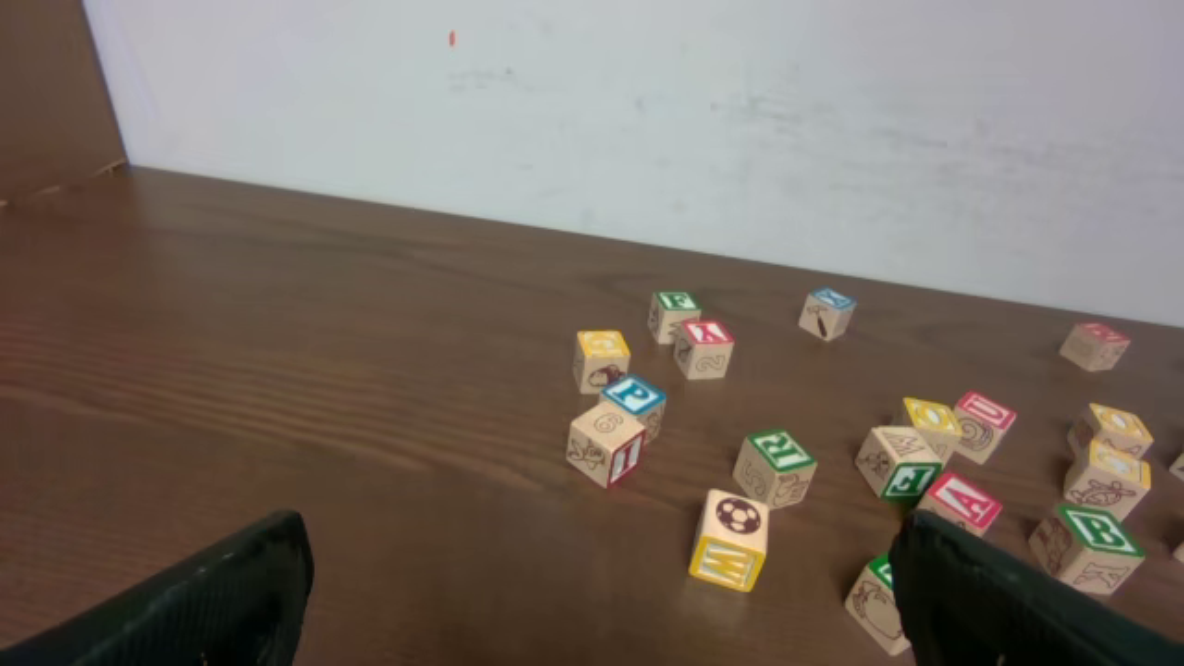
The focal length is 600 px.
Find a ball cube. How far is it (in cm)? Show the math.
Location: (774, 463)
Edges: (740, 453), (810, 483)
Size in the image = √((810 - 740)² + (483 - 453)²) = 76 px
Physical size ≈ 4.0 cm
Distance from the camera = focal length × physical size / size in the image = 600 × 4.0 / 76 = 31.6 cm
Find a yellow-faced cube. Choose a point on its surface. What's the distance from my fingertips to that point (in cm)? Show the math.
Where the fingertips would meet: pixel (591, 546), depth ≈ 9.5 cm
Yellow-faced cube: pixel (733, 520), depth ≈ 27.9 cm
Ahead = object depth - fingertip depth = 27.9 - 9.5 = 18.4 cm
Right of the fingertips ≈ 6.4 cm
Down from the fingertips ≈ 5.3 cm
Total distance = √(ahead² + right² + down²) = √(18.4² + 6.4² + 5.3²) = 20.2 cm
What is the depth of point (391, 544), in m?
0.281
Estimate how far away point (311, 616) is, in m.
0.246
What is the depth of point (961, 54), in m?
0.509
